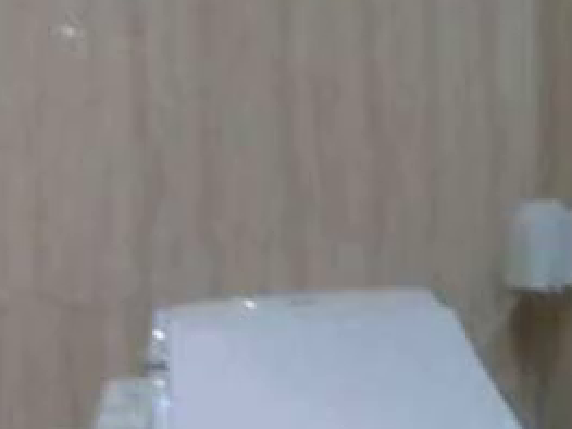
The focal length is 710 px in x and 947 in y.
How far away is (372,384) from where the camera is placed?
769 millimetres

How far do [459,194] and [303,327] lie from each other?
0.490 meters

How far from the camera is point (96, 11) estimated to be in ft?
3.812

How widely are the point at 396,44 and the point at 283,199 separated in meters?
0.281

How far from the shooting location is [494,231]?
127.3cm

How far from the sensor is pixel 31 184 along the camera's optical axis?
1.125m

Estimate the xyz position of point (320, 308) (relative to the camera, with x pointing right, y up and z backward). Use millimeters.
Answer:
(45, -94, -933)

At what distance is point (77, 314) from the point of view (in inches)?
44.34

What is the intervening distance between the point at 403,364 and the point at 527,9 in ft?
2.254

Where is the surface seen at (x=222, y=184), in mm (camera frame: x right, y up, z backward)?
(-107, 36, -1186)

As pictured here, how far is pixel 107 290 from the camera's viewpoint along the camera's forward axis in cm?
113.8

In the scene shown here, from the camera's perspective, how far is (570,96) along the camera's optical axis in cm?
118.8

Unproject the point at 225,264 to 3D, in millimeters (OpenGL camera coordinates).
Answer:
(-103, -64, -1178)

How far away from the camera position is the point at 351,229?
48.20 inches

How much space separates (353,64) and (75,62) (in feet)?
1.530

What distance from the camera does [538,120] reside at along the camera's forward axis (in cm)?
128.0

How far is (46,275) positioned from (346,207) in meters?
0.510

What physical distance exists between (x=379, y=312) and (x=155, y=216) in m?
0.422
